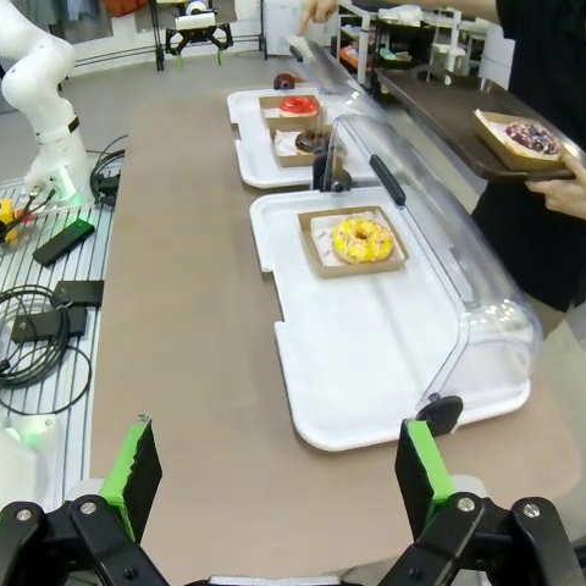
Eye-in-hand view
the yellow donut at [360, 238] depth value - 66cm
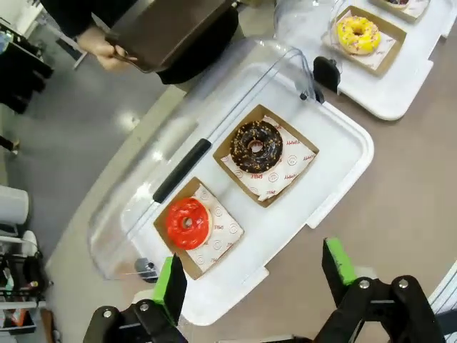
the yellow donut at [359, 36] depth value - 42cm
